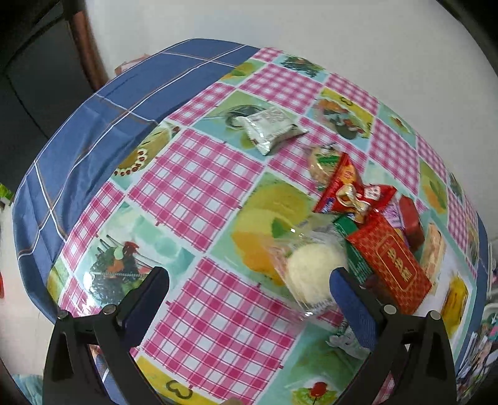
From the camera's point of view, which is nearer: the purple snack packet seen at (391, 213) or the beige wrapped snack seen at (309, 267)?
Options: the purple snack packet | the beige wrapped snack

the beige wrapped snack

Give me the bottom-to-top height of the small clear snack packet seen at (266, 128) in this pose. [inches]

0.7 in.

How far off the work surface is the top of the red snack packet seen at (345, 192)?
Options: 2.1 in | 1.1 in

2.1 in

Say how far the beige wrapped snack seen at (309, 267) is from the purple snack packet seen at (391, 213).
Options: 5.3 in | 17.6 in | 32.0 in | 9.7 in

5.3 in

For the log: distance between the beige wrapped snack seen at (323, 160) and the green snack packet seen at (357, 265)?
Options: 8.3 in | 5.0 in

5.0 in

